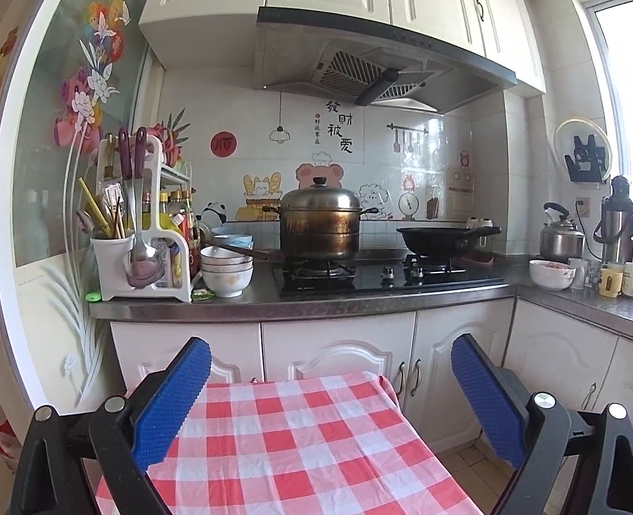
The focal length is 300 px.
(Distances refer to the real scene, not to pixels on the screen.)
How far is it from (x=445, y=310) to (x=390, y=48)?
0.792 meters

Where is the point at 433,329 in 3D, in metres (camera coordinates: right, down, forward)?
(0.335, 0.208, 0.798)

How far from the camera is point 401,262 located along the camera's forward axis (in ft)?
3.658

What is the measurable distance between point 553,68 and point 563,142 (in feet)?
1.440

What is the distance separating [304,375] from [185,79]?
119.9 centimetres

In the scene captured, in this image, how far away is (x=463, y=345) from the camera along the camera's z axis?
0.099 meters

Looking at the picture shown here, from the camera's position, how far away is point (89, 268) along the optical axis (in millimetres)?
635

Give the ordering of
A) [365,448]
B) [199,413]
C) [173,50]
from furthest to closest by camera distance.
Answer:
[173,50], [199,413], [365,448]

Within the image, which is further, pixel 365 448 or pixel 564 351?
pixel 564 351

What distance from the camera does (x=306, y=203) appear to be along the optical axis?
84.9 centimetres

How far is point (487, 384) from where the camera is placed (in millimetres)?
79

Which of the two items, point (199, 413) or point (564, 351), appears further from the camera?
point (564, 351)

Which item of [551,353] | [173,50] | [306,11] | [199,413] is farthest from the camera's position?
[173,50]

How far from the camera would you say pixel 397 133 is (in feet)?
4.014

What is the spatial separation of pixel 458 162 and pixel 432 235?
0.637m

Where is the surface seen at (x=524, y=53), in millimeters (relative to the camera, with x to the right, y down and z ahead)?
(920, -923, 865)

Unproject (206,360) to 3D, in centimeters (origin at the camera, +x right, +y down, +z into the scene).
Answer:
(-4.3, 4.0, 10.7)

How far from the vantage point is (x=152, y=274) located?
1.950 feet

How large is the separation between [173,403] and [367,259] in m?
1.180

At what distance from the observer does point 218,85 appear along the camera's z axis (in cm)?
104.2

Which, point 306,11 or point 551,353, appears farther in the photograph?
point 551,353

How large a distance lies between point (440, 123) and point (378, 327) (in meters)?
1.060

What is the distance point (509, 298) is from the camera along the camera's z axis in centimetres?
84.9
